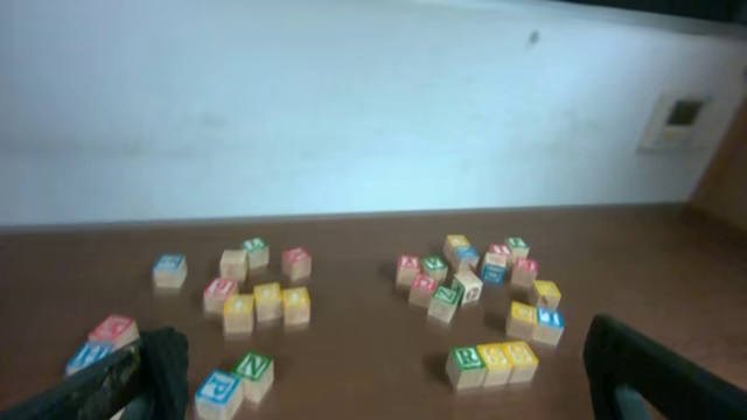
**Question:** Tell me whether the yellow cube at column 498, row 365 or the blue-faced cube at column 218, row 397 is closer to the end effector's fingertips.
**Answer:** the blue-faced cube

**Question:** In the wrist view, how should the gripper be shifted to sit in line with the green-faced cube at column 255, row 368?
**Answer:** left: 11.4 cm and down: 22.4 cm

**Question:** How far do I need to slide sideways to line up with the red-faced cube at column 297, row 258?
**Answer:** left: 10.6 cm

